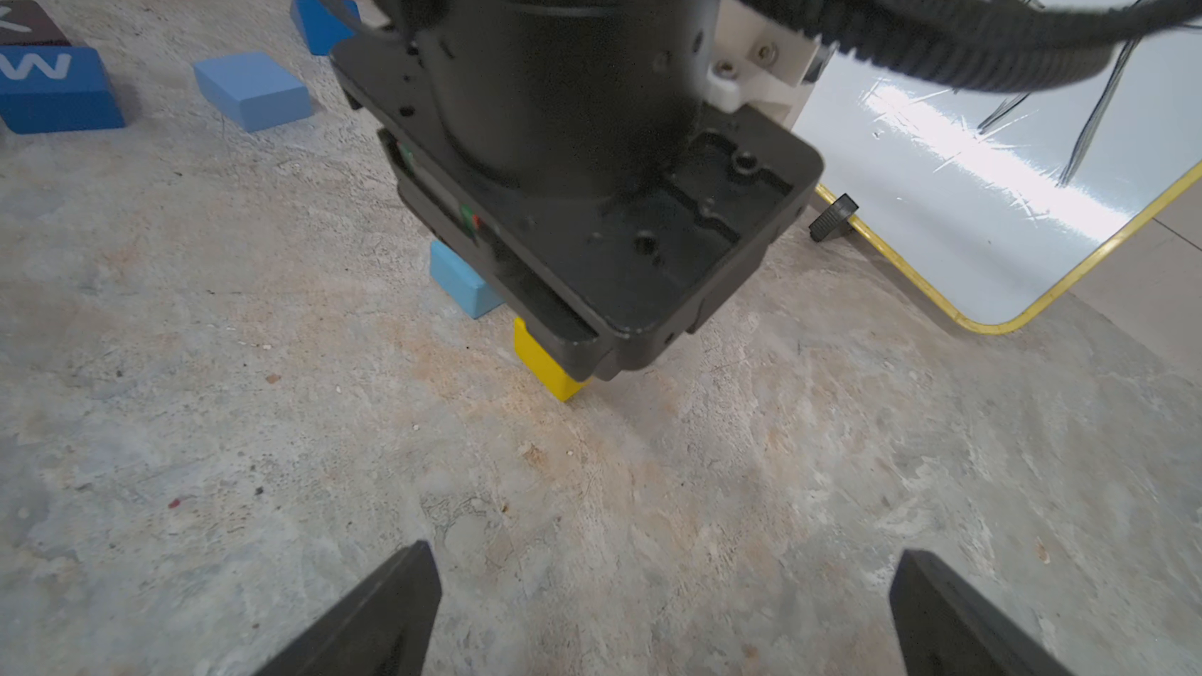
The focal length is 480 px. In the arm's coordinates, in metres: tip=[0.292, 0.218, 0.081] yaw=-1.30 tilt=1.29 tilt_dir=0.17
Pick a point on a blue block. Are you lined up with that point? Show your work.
Blue block: at (249, 87)
Spot straight below the gripper: (584, 658)
Error right in the image ≈ -0.183 m
Error up in the image ≈ 0.182 m
Image right, in the arm's axes = (cos(yaw), sin(yaw)) = (cos(-1.30), sin(-1.30)) = (0.267, -0.964)
Image up, in the arm's axes = (-sin(yaw), cos(yaw)) = (0.964, 0.267)
Move = error right × image right + error up × image up = -0.183 × (0.267, -0.964) + 0.182 × (0.964, 0.267) = (0.127, 0.225) m
New position = tip + move = (0.292, 0.218) + (0.127, 0.225) = (0.419, 0.443) m
Length of the move = √(0.127² + 0.225²) = 0.258 m
Lined up (within 0.02 m)? 0.258 ≥ 0.02, so no
